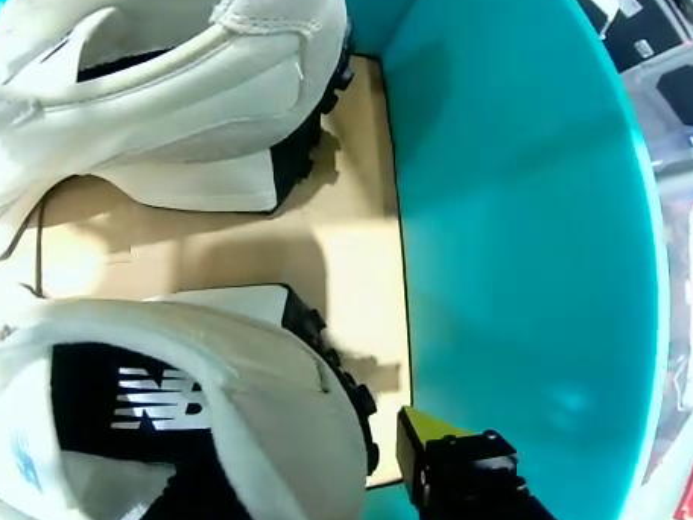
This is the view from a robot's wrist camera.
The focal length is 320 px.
depth from camera for the box wall at 523,233
(in inches)
around 3.6 in
If I'm looking through this camera, how far away is the point at 216,180? (in inches)
around 4.9 in
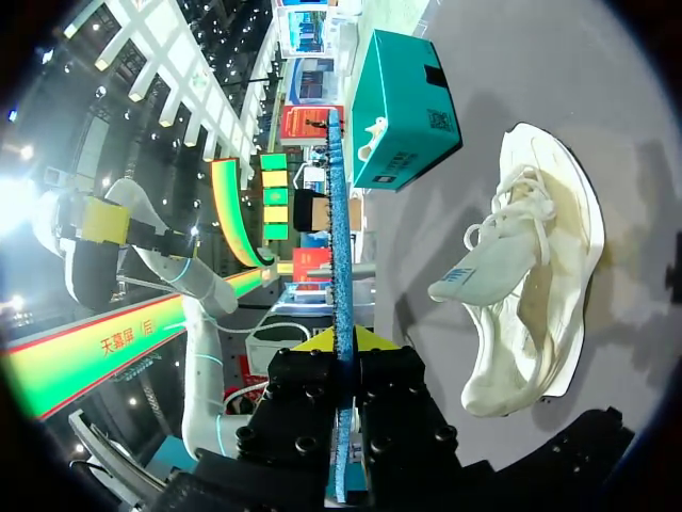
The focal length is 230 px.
depth from camera for the shoe at 532,281
(in inches)
around 4.5 in
If I'm looking through this camera, how far away is the point at 399,139? (in inches)
around 13.8 in
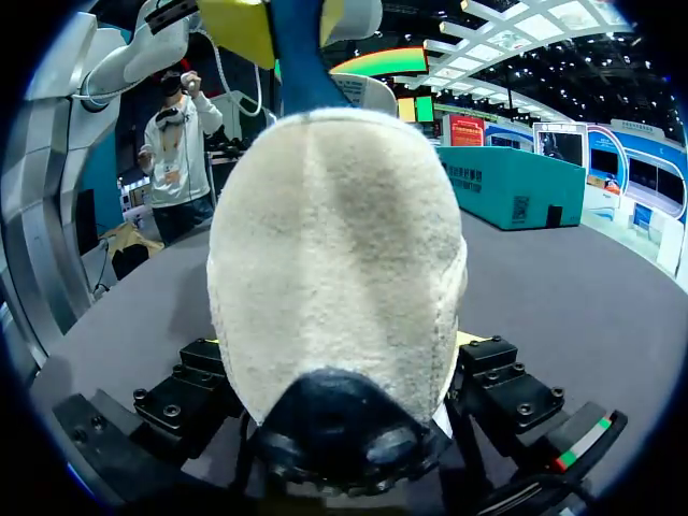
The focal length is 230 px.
depth from camera for the point at 477,289
(in inches)
around 7.3 in
If I'm looking through this camera, how far away is the point at 217,159? (in inches)
around 66.2 in
